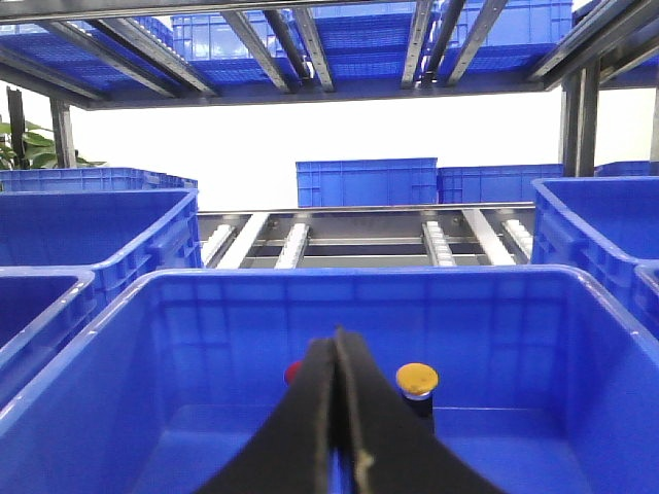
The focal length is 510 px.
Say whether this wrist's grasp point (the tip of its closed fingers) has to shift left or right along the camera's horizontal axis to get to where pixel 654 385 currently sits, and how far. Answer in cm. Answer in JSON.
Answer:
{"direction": "right", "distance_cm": 21.5}

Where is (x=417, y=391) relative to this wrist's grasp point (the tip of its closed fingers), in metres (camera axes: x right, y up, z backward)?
(0.079, -0.109, -0.340)

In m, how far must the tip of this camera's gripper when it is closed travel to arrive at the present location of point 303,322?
0.404

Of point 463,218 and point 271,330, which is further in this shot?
point 463,218

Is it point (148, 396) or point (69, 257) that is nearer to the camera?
point (148, 396)

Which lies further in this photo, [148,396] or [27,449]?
[148,396]

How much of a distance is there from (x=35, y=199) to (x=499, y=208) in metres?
0.935

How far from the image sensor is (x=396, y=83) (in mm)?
2073

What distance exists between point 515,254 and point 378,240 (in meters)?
0.301

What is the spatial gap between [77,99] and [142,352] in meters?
1.909

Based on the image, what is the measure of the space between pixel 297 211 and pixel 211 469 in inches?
30.92

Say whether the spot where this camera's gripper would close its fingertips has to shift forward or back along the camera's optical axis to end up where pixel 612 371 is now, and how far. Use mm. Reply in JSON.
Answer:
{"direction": "forward", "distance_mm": 282}

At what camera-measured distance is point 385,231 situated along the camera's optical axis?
1192 mm

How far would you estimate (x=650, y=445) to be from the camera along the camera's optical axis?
13.55 inches

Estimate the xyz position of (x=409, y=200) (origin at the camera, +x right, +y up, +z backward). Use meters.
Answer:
(0.252, 0.106, -1.542)

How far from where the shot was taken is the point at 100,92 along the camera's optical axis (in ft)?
6.927

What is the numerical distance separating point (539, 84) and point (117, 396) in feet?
6.618

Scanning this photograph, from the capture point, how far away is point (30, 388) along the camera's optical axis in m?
0.341

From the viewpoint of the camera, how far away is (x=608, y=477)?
40.7 centimetres

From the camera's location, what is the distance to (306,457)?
0.069m

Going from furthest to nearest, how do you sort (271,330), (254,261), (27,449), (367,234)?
1. (367,234)
2. (254,261)
3. (271,330)
4. (27,449)

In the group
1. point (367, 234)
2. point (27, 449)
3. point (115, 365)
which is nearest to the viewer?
point (27, 449)

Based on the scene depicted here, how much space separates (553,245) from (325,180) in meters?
0.933

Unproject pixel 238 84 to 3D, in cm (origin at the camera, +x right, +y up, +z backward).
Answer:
(-36.4, 62.1, -210.2)

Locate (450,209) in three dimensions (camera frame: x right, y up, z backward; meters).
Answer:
(0.287, 0.059, -1.173)

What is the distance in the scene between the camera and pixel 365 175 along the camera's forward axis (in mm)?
1539

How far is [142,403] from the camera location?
18.97 inches
